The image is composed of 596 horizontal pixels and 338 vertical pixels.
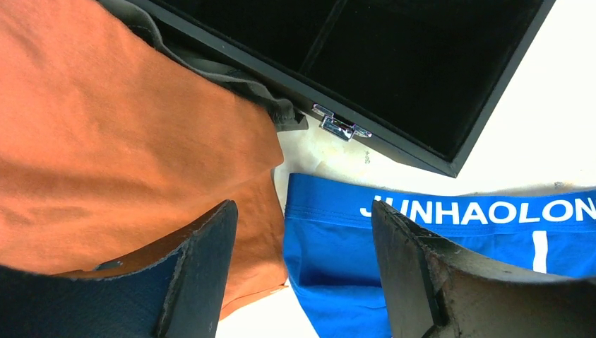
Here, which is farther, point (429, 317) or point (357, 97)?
point (357, 97)

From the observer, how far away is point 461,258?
7.9cm

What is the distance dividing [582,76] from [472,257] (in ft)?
0.780

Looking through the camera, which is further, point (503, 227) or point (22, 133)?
point (503, 227)

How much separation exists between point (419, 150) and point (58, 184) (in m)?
0.173

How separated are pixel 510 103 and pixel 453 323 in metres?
0.217

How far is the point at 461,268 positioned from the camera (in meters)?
0.069

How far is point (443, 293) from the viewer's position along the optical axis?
71 mm

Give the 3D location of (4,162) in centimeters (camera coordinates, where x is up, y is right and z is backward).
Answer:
(0.3, -13.4, -14.0)

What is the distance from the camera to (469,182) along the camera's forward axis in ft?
0.751

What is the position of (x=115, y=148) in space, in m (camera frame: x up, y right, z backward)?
(0.009, -0.085, -0.142)

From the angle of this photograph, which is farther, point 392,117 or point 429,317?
point 392,117

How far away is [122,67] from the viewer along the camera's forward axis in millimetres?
124

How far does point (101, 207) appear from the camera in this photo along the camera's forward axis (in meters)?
0.154

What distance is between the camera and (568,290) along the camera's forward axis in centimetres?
4.1

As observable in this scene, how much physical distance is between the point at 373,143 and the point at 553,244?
179 millimetres

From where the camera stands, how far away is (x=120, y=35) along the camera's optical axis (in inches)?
4.75

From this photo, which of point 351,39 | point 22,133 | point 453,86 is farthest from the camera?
point 351,39

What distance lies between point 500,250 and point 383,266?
0.537 ft

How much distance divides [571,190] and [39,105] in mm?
346

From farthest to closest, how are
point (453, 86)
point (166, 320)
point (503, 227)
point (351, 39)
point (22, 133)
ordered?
point (503, 227)
point (351, 39)
point (453, 86)
point (22, 133)
point (166, 320)

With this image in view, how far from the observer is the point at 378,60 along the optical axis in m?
0.207

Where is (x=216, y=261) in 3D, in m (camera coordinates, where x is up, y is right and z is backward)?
(-0.035, -0.031, -0.115)
